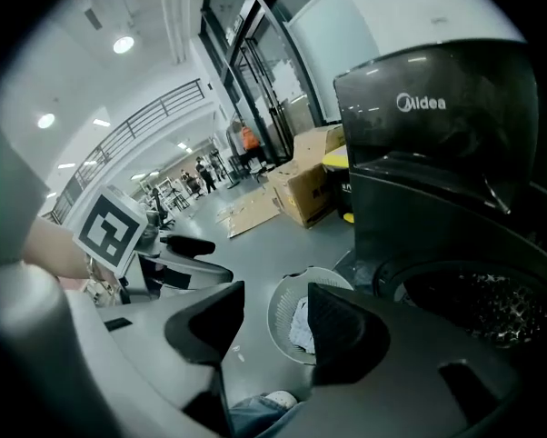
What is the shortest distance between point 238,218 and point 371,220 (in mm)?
1811

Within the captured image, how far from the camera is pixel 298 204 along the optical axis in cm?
104.1

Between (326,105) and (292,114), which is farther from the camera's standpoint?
(292,114)

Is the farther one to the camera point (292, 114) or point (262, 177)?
point (262, 177)

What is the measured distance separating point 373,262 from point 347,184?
0.705 meters

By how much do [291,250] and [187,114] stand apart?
483.4 centimetres

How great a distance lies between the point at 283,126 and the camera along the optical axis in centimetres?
192.6

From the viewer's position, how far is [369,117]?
0.111 metres

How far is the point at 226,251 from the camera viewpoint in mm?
1396

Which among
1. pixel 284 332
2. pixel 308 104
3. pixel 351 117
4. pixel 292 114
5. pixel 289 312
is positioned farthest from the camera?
pixel 292 114

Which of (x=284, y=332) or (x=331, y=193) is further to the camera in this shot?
(x=331, y=193)

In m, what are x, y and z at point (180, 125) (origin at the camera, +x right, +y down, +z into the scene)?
(-2.816, -2.799, 3.215)

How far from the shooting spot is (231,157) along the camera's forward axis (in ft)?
12.331

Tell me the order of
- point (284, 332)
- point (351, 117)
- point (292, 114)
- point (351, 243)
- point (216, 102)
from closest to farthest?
1. point (351, 117)
2. point (284, 332)
3. point (351, 243)
4. point (292, 114)
5. point (216, 102)

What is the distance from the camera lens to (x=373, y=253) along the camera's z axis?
0.220m

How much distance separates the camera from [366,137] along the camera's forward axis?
12.9 centimetres

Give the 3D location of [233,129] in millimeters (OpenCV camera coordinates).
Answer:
(-925, -2033, 2743)

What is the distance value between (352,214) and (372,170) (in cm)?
98.6

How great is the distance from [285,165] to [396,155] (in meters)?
1.268

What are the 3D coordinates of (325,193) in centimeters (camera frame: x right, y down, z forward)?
(43.9, -21.8, 110.1)

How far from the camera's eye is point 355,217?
0.728ft

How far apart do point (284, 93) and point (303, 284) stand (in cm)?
217.0

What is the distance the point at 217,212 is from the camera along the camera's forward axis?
250.1 cm
